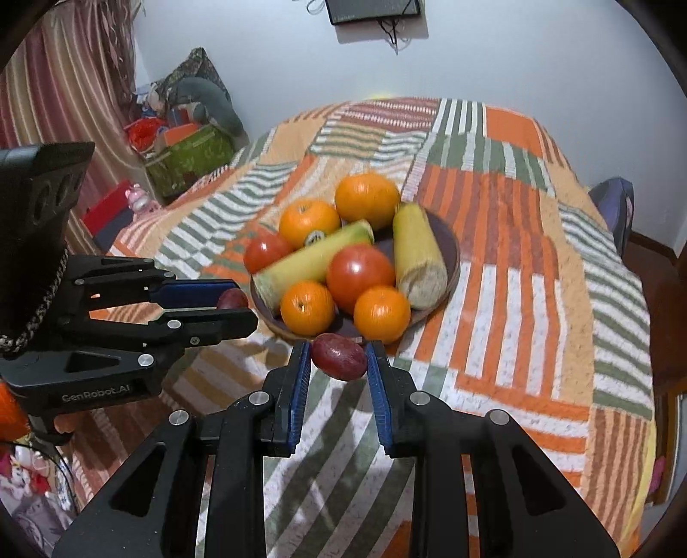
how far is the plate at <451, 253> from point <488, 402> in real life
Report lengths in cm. 12.0cm
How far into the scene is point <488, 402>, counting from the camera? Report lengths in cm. 13.3cm
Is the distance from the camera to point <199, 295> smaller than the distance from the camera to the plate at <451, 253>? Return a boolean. true
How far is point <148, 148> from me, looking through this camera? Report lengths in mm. 1165mm
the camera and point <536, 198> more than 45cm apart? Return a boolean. false
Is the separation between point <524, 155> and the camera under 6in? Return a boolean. false
